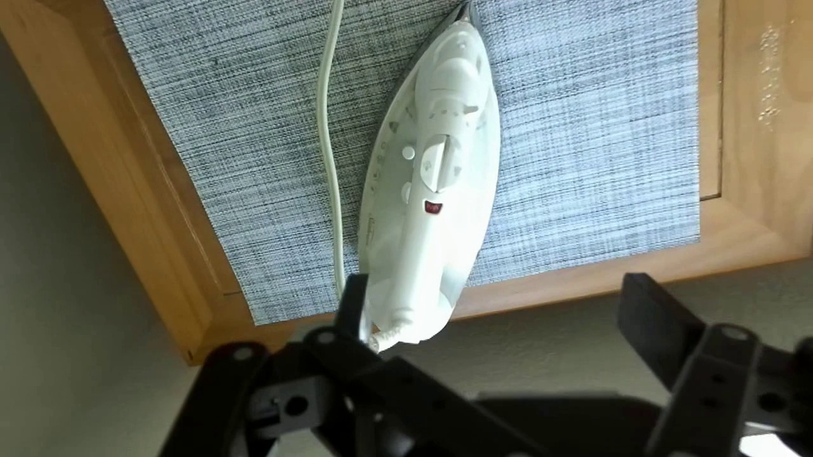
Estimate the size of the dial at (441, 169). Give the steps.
True span: about 3.5 cm
Edge pixels: (438, 192), (446, 135)
Span in the image = sqrt((446 - 438)^2 + (192 - 135)^2) = 58 px
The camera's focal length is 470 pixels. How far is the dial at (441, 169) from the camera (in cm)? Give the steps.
Depth = focal length * true span / span in the image = 470 * 3.5 / 58 = 28.4 cm
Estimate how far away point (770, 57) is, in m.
0.37
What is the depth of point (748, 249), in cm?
43.8
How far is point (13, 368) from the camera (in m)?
0.59
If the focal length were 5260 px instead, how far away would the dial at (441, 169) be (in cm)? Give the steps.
Depth = focal length * true span / span in the image = 5260 * 3.5 / 58 = 317.4 cm
